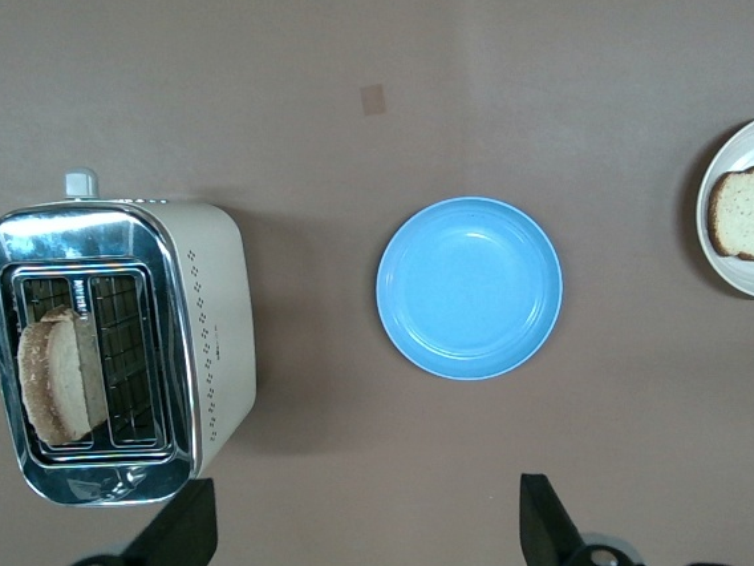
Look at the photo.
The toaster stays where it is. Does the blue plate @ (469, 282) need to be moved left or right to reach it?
Left

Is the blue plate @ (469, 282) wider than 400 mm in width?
No

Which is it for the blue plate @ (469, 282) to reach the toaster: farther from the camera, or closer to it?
Closer

